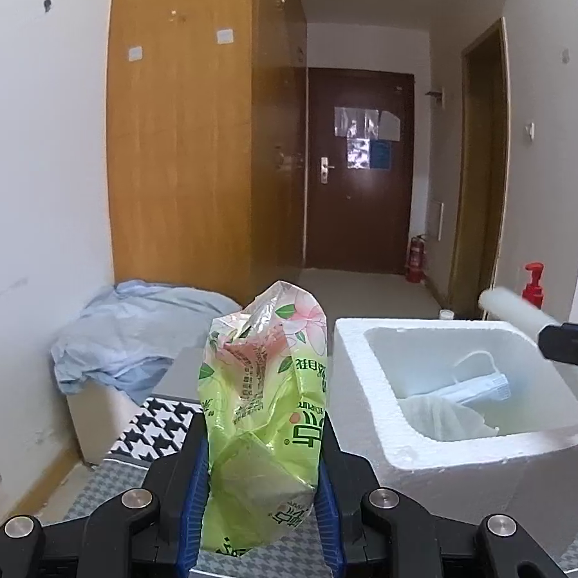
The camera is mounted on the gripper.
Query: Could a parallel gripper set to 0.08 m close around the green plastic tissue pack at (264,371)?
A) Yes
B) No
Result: A)
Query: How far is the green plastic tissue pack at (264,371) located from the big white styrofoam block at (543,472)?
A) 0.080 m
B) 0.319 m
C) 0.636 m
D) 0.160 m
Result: D)
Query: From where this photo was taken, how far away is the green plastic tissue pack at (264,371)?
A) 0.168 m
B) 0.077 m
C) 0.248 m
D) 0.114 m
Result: D)
